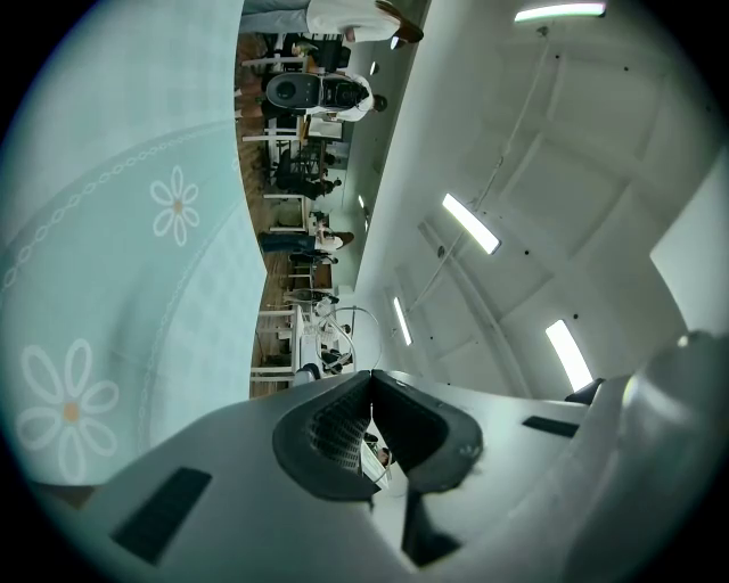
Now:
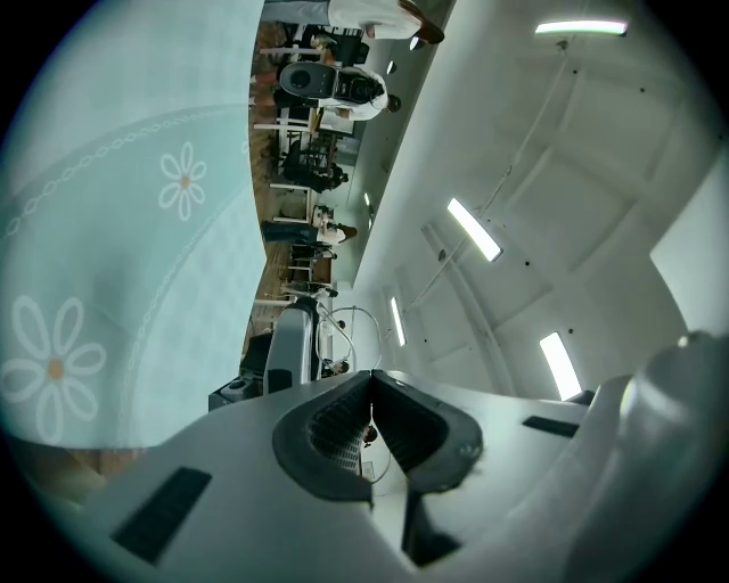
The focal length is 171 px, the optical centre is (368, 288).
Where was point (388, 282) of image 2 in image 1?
[390, 282]
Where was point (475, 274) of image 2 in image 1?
[475, 268]
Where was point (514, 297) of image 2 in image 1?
[516, 288]
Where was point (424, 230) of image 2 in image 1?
[421, 228]
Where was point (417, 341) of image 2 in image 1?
[423, 338]
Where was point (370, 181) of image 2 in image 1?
[363, 183]
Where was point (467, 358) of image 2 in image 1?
[474, 352]
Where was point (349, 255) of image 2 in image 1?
[348, 258]
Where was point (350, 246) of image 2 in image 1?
[348, 250]
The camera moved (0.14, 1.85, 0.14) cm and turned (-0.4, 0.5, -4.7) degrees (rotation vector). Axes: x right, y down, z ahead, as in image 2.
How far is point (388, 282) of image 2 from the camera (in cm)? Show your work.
Match in image 1: (390, 282)
Lens distortion: small
With the camera's turn undone = (390, 282) rotated by (0.4, -0.5, 4.7) degrees = (389, 283)
Disparity in x = 389 − 388 = 1 px, too small to triangulate
Estimated depth ≈ 576.4 cm
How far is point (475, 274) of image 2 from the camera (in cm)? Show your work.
Match in image 1: (475, 268)
Lens distortion: too large to triangulate
Estimated depth ≈ 279.8 cm
